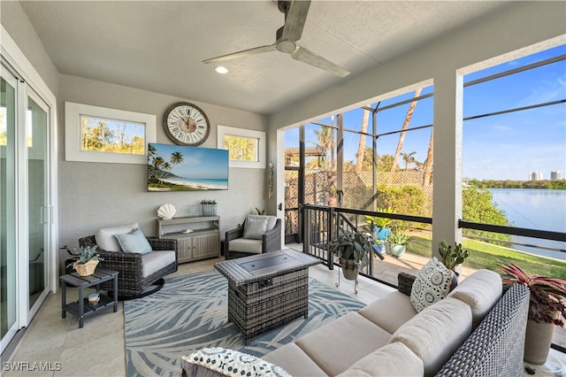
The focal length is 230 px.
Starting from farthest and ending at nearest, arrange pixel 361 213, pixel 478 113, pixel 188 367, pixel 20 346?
pixel 478 113, pixel 361 213, pixel 20 346, pixel 188 367

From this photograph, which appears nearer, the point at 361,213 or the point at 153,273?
the point at 153,273

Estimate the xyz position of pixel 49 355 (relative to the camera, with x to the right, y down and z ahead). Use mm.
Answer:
(-1881, 1341, 1873)

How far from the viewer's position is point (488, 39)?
6.80 feet

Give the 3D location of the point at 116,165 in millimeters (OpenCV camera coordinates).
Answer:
(-2641, -371, 3689)

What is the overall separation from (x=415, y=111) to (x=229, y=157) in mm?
4483

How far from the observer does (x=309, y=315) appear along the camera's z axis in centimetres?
243

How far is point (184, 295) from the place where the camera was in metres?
2.89

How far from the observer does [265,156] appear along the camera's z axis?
516 cm

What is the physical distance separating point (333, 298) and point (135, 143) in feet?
12.6

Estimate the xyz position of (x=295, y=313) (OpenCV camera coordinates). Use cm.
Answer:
(13, 124, 230)

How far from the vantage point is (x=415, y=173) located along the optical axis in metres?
5.81

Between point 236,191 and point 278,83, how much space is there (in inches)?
89.4

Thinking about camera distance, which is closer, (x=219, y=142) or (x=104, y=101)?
(x=104, y=101)

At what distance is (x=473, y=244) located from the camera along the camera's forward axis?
10.1 ft

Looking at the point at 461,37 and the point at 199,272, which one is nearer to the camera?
the point at 461,37

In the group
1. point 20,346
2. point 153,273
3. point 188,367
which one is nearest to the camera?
point 188,367

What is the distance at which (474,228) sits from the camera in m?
2.21

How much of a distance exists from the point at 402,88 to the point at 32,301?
4657 mm

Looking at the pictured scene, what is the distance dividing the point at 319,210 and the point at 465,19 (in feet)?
10.1

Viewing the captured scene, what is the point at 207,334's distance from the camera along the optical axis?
214 centimetres

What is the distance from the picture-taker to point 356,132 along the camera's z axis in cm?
591

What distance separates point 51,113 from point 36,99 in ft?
1.60
